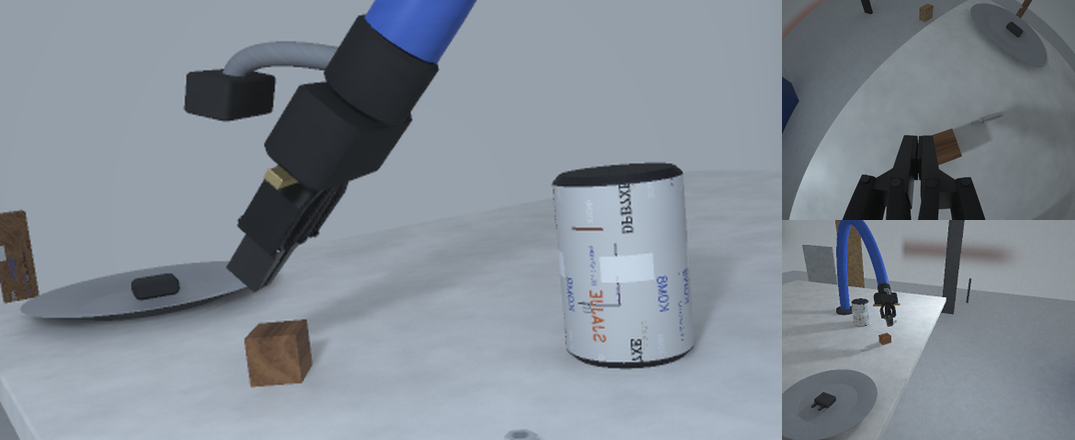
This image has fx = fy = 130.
Say which is nearer to the lens: the plate at (1004, 38) or the plug at (988, 118).
plug

Find the distance between the block at (946, 146) and point (967, 79). Give it in m. Digits only.
0.11

The plug at (988, 118) is how far from the plate at (1004, 38)? Give it in m. Digits only.
0.21

Tell which is farther away: point (951, 40) or point (1026, 122).
point (951, 40)

Any idea how far point (1063, 95) is from the charger at (1014, 29)? Give it in m. Digits only.
0.22

